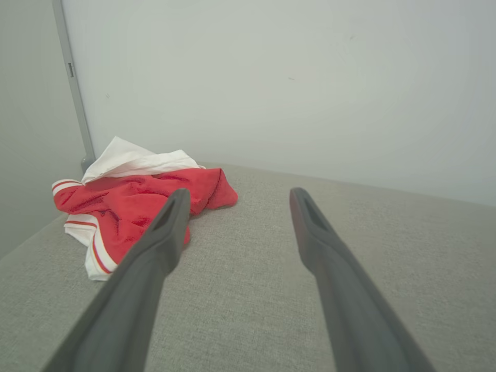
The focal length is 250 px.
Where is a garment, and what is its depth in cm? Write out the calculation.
Position in the image: (113, 205)
Edges: (71, 235), (203, 168)
Apparent size = √((203 − 71)² + (235 − 168)²) = 148 px
True size ≈ 18.3 cm
Depth = focal length × true size / apparent size = 250 × 18.3 / 148 = 30.9 cm
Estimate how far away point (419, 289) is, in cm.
25.1
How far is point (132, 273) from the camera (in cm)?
6.6
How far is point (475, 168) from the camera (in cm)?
55.5
